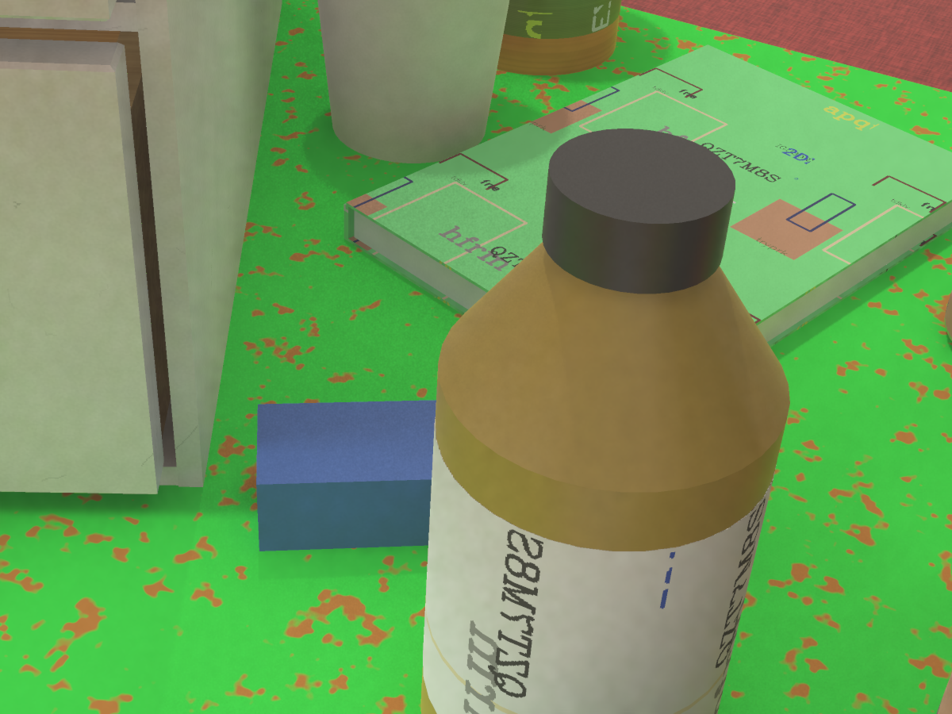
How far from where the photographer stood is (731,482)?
0.797 feet

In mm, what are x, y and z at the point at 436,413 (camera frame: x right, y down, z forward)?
(-7, 10, 264)

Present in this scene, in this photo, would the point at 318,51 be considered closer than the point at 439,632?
No

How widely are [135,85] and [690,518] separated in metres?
0.162

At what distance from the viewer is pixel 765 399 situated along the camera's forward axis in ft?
0.817

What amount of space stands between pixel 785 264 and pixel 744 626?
136 mm

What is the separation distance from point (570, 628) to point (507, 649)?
0.015 metres

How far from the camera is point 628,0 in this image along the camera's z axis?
2.654 meters

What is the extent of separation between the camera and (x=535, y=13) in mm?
542

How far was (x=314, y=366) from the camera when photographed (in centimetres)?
40.8

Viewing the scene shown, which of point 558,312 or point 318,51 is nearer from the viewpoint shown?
point 558,312

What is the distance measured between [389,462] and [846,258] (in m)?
0.171

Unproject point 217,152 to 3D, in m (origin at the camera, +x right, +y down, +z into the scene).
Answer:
(-0.067, -0.053, 0.382)

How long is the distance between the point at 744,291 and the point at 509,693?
18.7 cm

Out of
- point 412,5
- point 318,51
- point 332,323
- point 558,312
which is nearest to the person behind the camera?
point 558,312

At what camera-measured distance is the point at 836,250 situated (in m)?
0.445

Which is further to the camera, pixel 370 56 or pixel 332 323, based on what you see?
pixel 370 56

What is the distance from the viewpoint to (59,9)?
27.7cm

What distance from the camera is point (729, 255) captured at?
0.440 metres

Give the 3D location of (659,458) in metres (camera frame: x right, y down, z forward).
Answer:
(0.029, 0.016, 0.237)

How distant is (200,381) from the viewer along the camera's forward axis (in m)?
0.356

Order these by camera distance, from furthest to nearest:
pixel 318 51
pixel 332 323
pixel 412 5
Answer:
pixel 318 51
pixel 412 5
pixel 332 323

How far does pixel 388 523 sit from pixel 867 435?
0.447 ft
